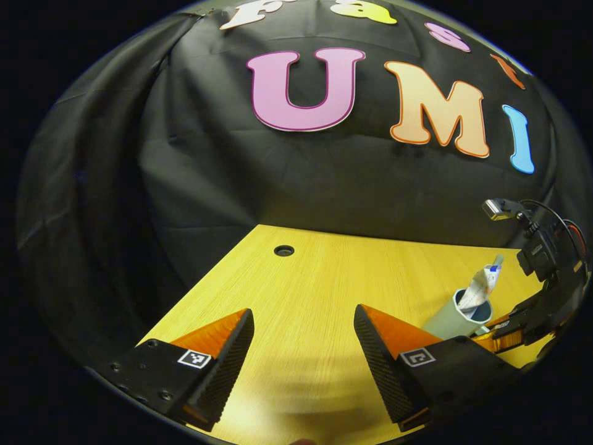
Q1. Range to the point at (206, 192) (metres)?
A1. 0.587 m

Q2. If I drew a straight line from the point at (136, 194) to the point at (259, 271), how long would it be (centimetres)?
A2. 57.3 cm

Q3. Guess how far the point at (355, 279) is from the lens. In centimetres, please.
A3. 41.8 cm

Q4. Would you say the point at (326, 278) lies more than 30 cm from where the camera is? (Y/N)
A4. Y

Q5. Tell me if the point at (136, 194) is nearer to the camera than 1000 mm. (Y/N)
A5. Y

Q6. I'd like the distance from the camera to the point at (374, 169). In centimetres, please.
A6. 49.0 cm

